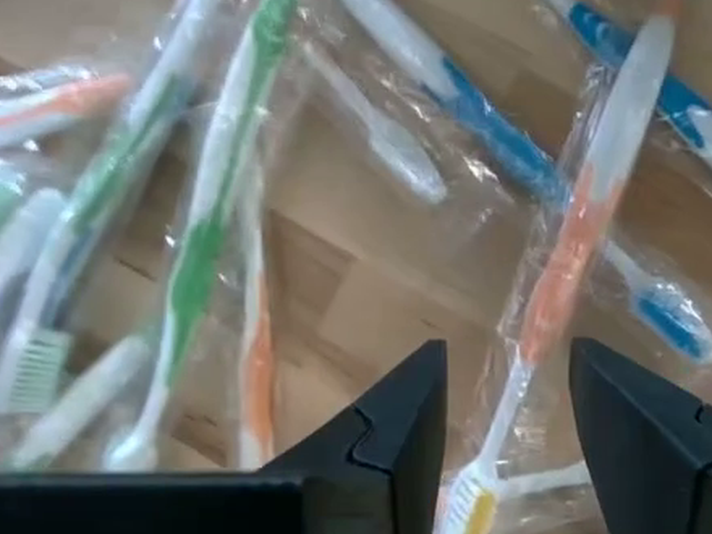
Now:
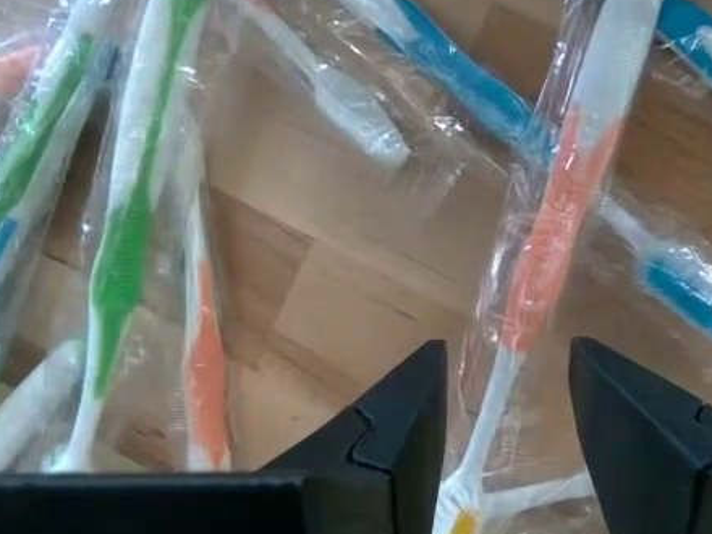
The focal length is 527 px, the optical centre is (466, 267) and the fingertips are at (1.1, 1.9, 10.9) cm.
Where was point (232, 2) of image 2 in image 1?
[303, 56]
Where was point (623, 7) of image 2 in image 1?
[632, 87]
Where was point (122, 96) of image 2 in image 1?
[206, 130]
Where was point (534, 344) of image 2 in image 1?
[544, 357]
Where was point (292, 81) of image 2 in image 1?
[349, 125]
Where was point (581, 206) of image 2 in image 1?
[589, 246]
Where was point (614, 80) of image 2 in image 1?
[621, 144]
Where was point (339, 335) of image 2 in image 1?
[375, 341]
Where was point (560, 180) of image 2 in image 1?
[574, 224]
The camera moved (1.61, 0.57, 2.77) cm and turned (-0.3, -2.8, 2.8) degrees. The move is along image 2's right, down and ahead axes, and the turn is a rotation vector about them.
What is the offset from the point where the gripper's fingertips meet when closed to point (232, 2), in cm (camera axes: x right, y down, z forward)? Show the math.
In image 1: (303, 56)
Lens distortion: small
Without the rotation = (303, 56) rotated by (0.3, 2.8, -2.8) degrees = (321, 63)
Shift in x = 321 − 232 = 89 px
Pixels from centre = 321 − 466 = -145 px
Depth = (focal length × move right − pixels from centre × move ahead) / shift = (527 × 1.61 − (-145) × 2.77) / 89 = (848.47 − (-401.65)) / 89 = 1250.12 / 89 = 14.0 cm
Right of the camera = (x − centre x) × depth / focal length = (232 − 466) × 14.0 / 527 = -6.2 cm
Down from the camera = (y − centre y) × depth / focal length = (2 − 267) × 14.0 / 527 = -7.0 cm
Offset = (right, down, depth) − fingertips = (-6.2, -7.0, 14.0) − (1.1, 1.9, 10.9) = (-7.3, -8.9, 3.1) cm
Between the fingers? no
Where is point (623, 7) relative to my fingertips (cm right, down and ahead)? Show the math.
In image 1: (632, 87)
Lens distortion: small
Without the rotation = (632, 87) rotated by (0.3, 2.8, -2.8) degrees = (652, 72)
Shift in y = 72 − 7 = 65 px
Pixels from centre = 72 − 267 = -195 px
Depth = (focal length × move down − pixels from centre × move ahead) / shift = (527 × 0.57 − (-195) × 2.77) / 65 = (300.39 − (-540.15)) / 65 = 840.54 / 65 = 12.9 cm
Right of the camera = (x − centre x) × depth / focal length = (623 − 466) × 12.9 / 527 = 3.8 cm
Down from the camera = (y − centre y) × depth / focal length = (7 − 267) × 12.9 / 527 = -6.4 cm
Offset = (right, down, depth) − fingertips = (3.8, -6.4, 12.9) − (1.1, 1.9, 10.9) = (2.7, -8.3, 2.0) cm
Between the fingers? no
